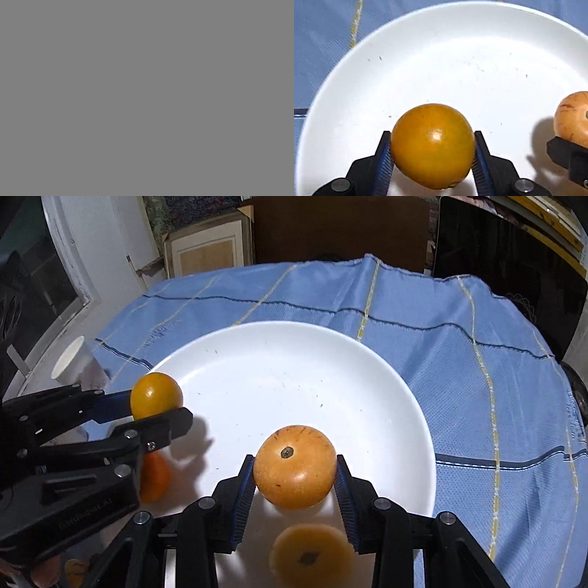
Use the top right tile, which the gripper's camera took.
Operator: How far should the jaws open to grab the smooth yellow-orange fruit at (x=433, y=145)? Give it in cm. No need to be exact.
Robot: 4 centimeters
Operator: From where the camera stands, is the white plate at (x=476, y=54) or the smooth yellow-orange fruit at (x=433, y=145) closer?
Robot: The smooth yellow-orange fruit
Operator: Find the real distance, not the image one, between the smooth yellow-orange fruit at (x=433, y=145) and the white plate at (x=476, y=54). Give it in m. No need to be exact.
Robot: 0.13 meters
